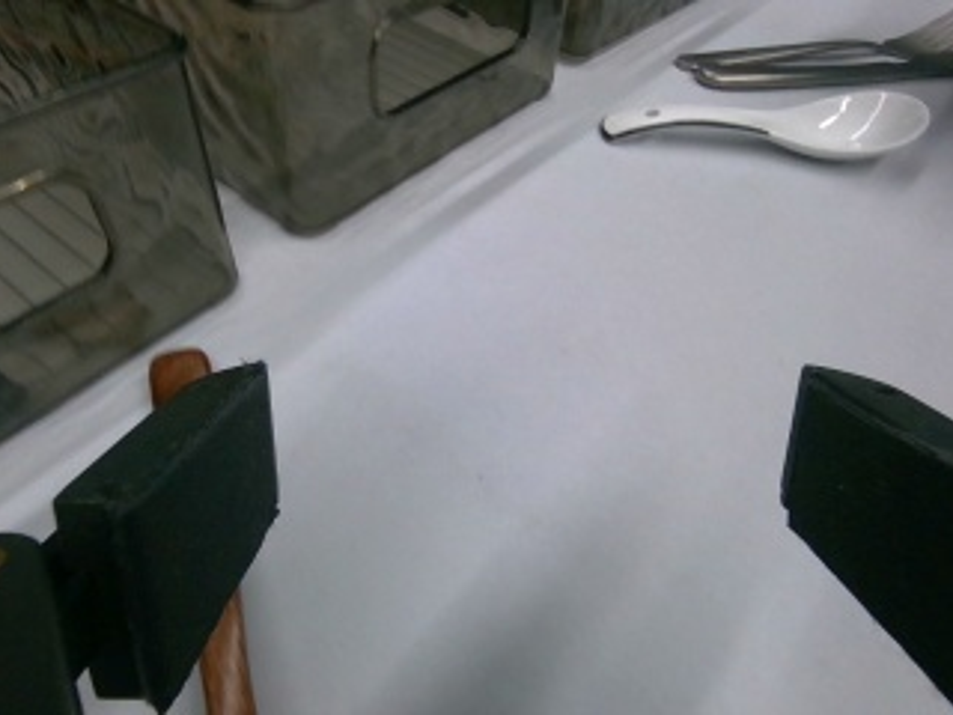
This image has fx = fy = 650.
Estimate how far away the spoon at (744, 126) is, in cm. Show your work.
True size ≈ 13.2 cm
Edge pixels: (603, 126), (924, 126)
Size in pixels = 924 - 603 = 321 px
Depth = focal length × true size / size in pixels = 650 × 13.2 / 321 = 26.7 cm
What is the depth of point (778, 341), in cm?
21.0
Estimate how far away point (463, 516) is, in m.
0.163
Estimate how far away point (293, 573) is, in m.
0.151
